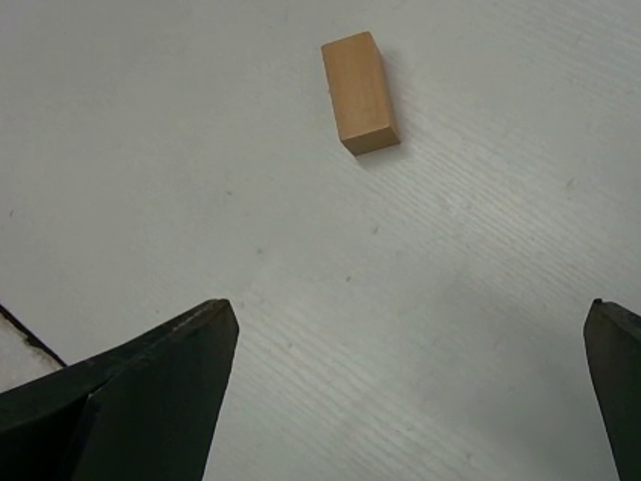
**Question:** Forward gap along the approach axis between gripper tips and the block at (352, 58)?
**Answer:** 16.1 cm

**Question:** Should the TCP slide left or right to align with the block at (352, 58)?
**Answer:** left

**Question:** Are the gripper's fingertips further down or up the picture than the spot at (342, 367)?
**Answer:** up

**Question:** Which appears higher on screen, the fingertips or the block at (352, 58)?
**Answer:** the block at (352, 58)

